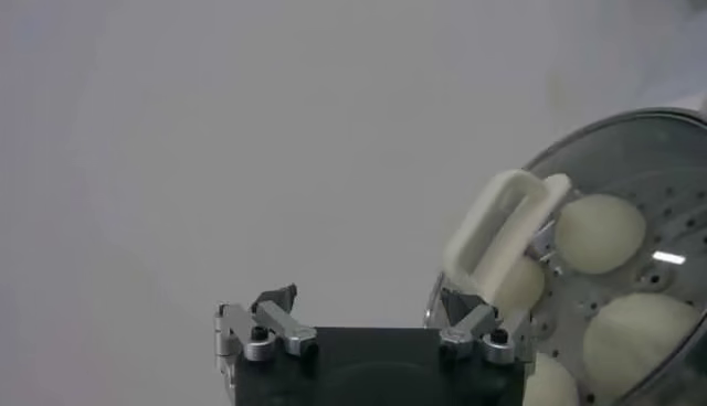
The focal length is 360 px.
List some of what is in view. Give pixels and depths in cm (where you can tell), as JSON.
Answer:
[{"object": "glass lid", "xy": [503, 233]}, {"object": "steamer", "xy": [662, 132], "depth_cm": 32.3}]

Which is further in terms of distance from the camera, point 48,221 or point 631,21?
point 631,21

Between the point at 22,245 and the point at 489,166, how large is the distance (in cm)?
77.9

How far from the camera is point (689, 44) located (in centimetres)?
66.2

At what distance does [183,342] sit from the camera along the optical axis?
2.043 feet

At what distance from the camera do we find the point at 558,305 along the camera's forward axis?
0.359 m

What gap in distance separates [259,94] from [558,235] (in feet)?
1.609

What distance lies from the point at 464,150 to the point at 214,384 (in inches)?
23.19

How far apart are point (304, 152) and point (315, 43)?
0.599 ft

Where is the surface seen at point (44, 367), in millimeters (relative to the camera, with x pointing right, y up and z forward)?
(-520, -273, 603)

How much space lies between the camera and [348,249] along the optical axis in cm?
64.9

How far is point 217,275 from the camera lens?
0.628 metres

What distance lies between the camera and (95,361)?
61.0cm

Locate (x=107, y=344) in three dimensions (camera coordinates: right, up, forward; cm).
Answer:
(-42.1, -23.8, 61.2)

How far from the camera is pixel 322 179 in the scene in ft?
2.114

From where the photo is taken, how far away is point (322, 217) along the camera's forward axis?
0.645 metres
